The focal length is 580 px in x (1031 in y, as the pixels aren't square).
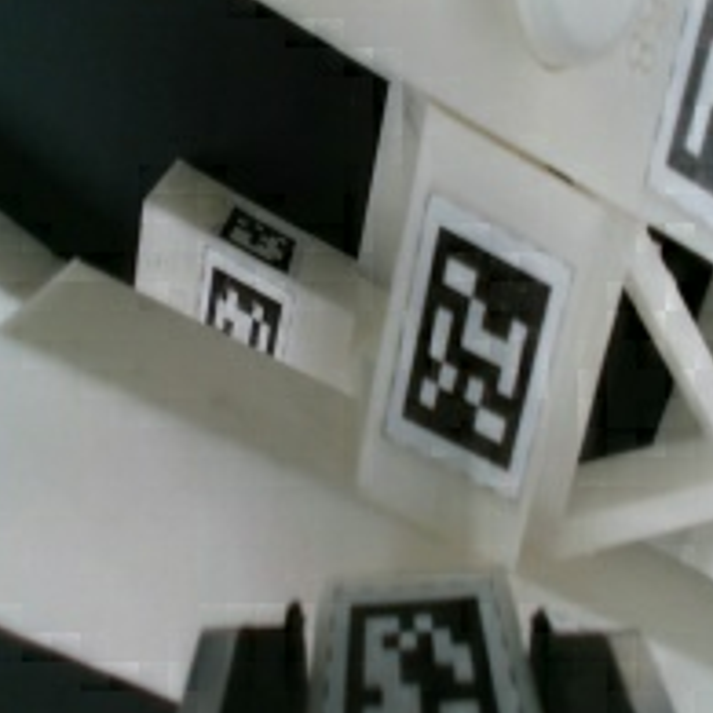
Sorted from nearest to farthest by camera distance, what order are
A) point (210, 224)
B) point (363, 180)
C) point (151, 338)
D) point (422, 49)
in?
point (422, 49)
point (151, 338)
point (210, 224)
point (363, 180)

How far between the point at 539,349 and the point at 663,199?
0.02m

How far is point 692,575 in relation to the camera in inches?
5.36

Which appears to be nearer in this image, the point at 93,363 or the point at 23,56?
the point at 93,363

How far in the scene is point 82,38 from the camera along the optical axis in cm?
18.5

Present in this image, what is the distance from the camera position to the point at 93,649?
10.5 cm

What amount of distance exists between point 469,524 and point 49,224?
155mm

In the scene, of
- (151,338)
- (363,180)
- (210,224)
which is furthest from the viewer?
(363,180)

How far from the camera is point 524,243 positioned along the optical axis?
96 millimetres

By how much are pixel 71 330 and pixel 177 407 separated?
0.02 meters

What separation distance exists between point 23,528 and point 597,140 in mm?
103

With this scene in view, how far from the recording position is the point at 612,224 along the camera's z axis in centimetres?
10.2

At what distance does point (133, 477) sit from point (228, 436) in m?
0.02

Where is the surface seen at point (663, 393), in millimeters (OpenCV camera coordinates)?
(109, 7, 201)

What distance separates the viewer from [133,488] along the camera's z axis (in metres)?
0.10

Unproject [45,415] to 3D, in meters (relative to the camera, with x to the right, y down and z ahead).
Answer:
(-0.052, 0.005, 0.098)

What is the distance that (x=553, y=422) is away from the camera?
10.9 centimetres

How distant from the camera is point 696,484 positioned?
0.371 feet

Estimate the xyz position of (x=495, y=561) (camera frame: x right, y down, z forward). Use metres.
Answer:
(0.026, 0.021, 0.106)

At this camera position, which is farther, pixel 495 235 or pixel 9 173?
pixel 9 173

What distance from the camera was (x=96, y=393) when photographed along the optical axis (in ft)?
0.32

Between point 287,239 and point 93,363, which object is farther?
point 287,239
